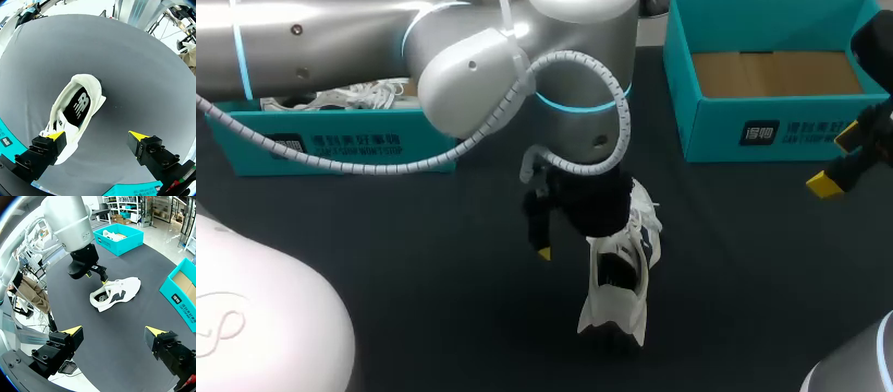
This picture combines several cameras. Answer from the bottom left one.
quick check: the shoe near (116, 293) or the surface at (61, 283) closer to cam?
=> The shoe near (116, 293).
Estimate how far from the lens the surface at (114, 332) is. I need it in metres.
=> Approx. 0.40 m.
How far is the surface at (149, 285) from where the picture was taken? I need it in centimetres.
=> Approx. 44 cm.
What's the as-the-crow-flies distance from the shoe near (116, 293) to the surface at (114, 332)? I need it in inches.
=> Approx. 8 in.
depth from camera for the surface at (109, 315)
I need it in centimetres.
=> Approx. 44 cm.
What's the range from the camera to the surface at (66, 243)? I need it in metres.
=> Approx. 0.18 m.
